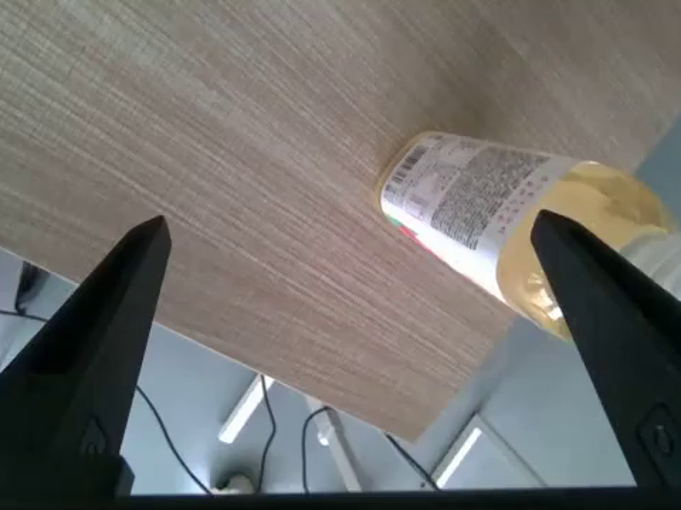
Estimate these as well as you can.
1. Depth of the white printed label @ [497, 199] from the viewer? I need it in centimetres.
18.8 centimetres.
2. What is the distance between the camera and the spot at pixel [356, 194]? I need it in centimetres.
27.6 centimetres.
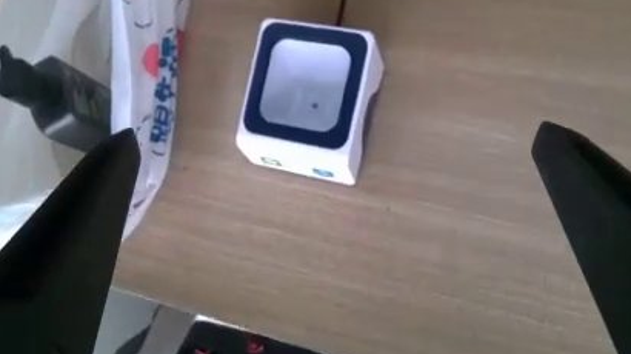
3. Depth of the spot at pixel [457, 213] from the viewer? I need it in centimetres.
40.5 centimetres.
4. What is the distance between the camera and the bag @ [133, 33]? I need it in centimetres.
37.9 centimetres.
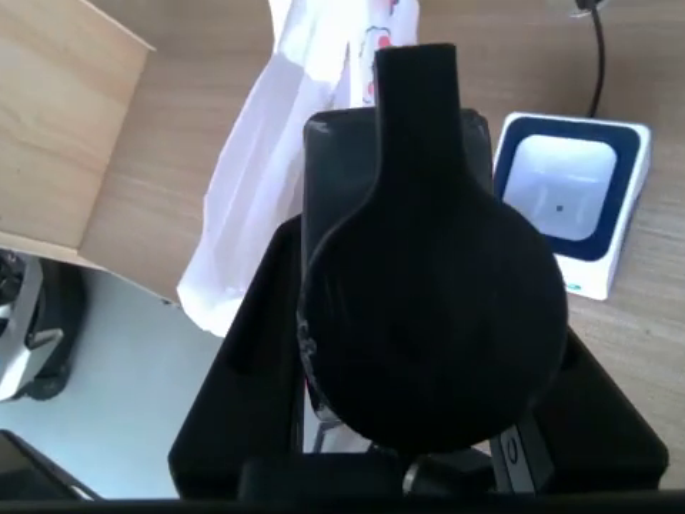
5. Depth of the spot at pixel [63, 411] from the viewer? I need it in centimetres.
176.2 centimetres.
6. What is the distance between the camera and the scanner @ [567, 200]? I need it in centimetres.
31.2 centimetres.
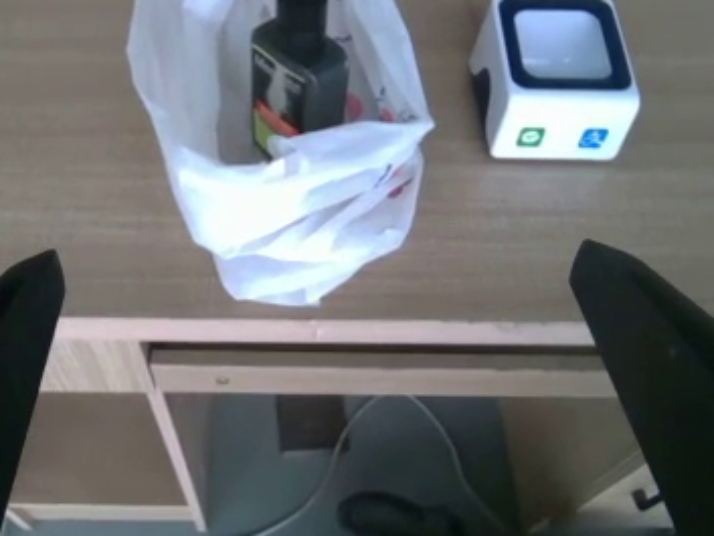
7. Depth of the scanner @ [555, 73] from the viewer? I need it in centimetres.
50.6 centimetres.
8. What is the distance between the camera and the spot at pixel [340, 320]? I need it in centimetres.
42.8 centimetres.
